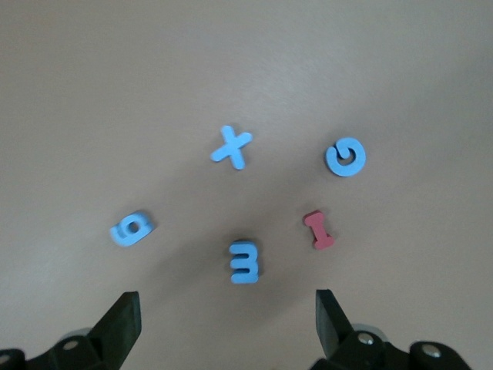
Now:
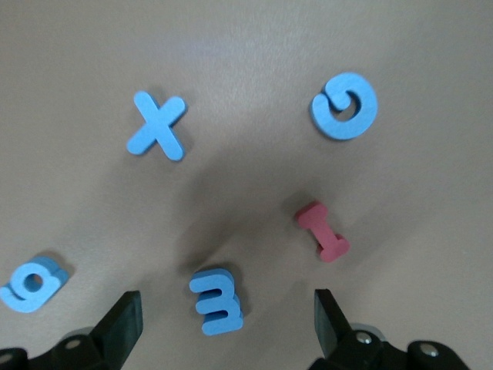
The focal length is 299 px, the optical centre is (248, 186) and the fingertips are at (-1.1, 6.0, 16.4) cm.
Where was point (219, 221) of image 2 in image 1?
[256, 211]
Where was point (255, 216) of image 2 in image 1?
[278, 212]
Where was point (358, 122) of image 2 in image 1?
[352, 167]
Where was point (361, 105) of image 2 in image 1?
[356, 158]
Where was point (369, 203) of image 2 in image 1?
[351, 218]
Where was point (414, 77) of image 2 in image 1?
[391, 147]
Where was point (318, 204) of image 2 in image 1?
[319, 212]
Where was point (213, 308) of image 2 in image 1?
[241, 265]
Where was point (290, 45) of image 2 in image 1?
[320, 114]
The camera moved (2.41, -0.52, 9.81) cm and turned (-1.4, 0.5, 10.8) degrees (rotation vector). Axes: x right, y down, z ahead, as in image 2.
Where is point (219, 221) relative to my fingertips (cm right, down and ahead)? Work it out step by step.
Match in image 1: (256, 211)
Lens distortion: small
Corrected for the turn = (256, 211) rotated by (1.4, -0.5, -10.8) degrees = (257, 202)
Disparity in x = 257 - 219 = 38 px
Pixels from centre = 257 - 248 = 9 px
Depth = (focal length · move right - pixels from centre · move ahead) / disparity = (299 · 2.41 - 9 · 9.81) / 38 = (720.59 - 88.29) / 38 = 632.3 / 38 = 16.6 cm
Right of the camera = (x - centre x) · depth / focal length = (219 - 248) · 16.6 / 299 = -1.6 cm
Down from the camera = (y - centre y) · depth / focal length = (221 - 186) · 16.6 / 299 = 1.9 cm
From the fingertips = (right, down, depth) - fingertips = (-1.6, 1.9, 16.6) - (-1.1, 6.0, 16.4) = (-0.5, -4.1, 0.2) cm
Is that point where the fingertips would close? no
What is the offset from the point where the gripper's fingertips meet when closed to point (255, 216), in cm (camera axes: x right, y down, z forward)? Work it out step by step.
Match in image 1: (278, 212)
Lens distortion: small
Corrected for the turn = (278, 212) rotated by (1.4, -0.5, -10.8) degrees = (279, 199)
Disparity in x = 279 - 255 = 24 px
Pixels from centre = 279 - 248 = 31 px
Depth = (focal length · move right - pixels from centre · move ahead) / disparity = (299 · 2.41 - 31 · 9.81) / 24 = (720.59 - 304.11) / 24 = 416.48 / 24 = 17.4 cm
Right of the camera = (x - centre x) · depth / focal length = (255 - 248) · 17.4 / 299 = 0.4 cm
Down from the camera = (y - centre y) · depth / focal length = (216 - 186) · 17.4 / 299 = 1.7 cm
From the fingertips = (right, down, depth) - fingertips = (0.4, 1.7, 17.4) - (-1.1, 6.0, 16.4) = (1.5, -4.3, 1.0) cm
Is that point where the fingertips would close? no
